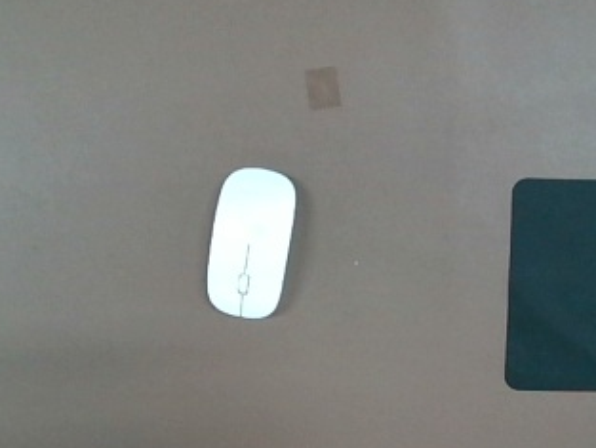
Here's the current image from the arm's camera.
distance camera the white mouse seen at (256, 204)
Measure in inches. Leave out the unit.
21.8
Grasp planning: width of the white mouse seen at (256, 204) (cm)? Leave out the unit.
5.9
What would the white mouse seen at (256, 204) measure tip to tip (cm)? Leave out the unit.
11.3
